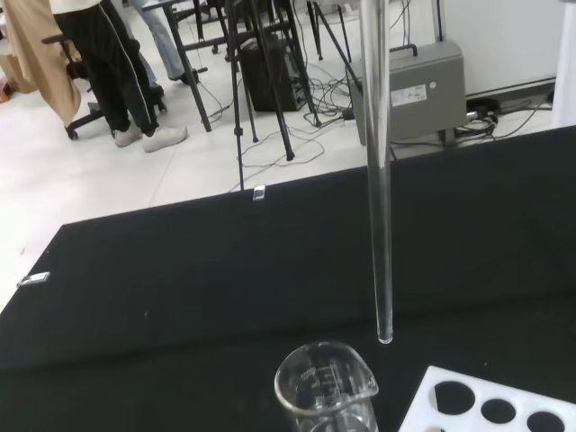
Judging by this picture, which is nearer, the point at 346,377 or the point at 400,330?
the point at 346,377

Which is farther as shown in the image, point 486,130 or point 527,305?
point 486,130

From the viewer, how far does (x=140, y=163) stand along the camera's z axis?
9.178 feet

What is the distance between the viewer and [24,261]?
2.216 m

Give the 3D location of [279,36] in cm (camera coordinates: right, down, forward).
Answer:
(-5.6, -90.2, 275.4)

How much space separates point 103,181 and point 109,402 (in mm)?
2298

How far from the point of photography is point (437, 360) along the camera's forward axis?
0.512m

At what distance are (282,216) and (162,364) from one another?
0.929 ft

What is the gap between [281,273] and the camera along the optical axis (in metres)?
0.678

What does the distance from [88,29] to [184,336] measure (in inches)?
96.84

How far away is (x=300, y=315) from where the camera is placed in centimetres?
60.6

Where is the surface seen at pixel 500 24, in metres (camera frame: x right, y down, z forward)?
(0.829, -0.760, 2.191)

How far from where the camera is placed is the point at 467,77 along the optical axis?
7.657 ft

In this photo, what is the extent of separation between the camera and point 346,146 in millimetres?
2463

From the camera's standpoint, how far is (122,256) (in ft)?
2.627

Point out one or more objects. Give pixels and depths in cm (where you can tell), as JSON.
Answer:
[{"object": "rack", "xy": [486, 400], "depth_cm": 36.6}, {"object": "beaker", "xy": [328, 387]}, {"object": "rod", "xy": [383, 181]}]

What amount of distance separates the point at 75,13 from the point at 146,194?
0.959 m
